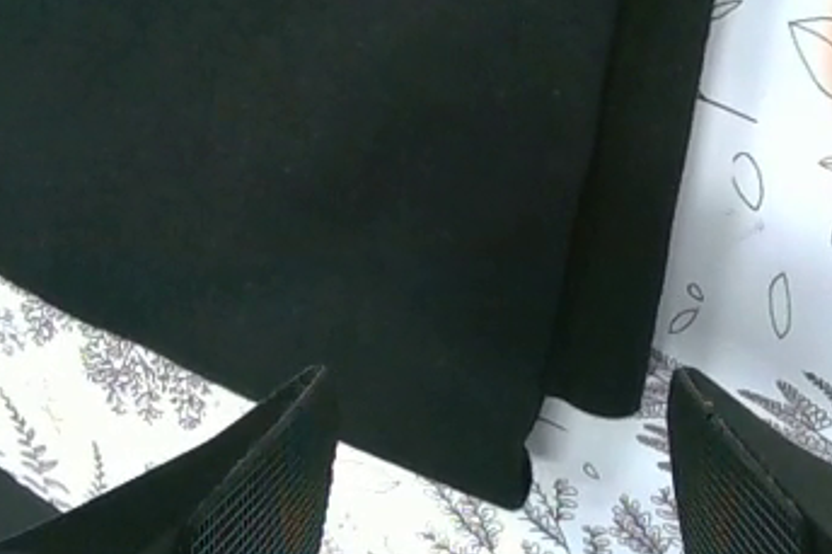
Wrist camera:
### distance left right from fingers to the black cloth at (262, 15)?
49 mm left

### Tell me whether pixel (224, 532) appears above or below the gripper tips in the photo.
below

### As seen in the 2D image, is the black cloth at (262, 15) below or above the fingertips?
above

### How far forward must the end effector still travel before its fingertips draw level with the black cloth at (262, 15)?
82 mm

